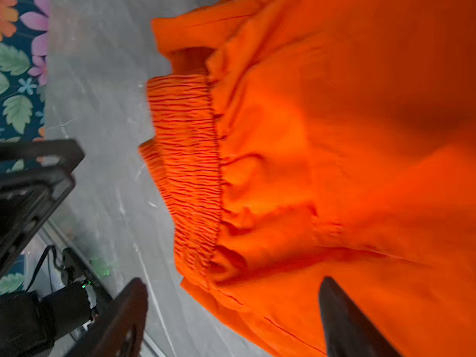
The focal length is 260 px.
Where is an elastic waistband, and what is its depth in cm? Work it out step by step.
Position in the image: (185, 174)
Endpoints: (169, 75), (196, 282)
Apparent size = sqrt((196 - 169)**2 + (282 - 75)**2) = 209 px
True size ~ 17.3 cm
Distance from the camera = focal length * true size / apparent size = 260 * 17.3 / 209 = 21.5 cm
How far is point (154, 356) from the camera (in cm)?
35.0
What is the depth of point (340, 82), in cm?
15.4
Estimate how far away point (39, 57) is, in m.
0.548
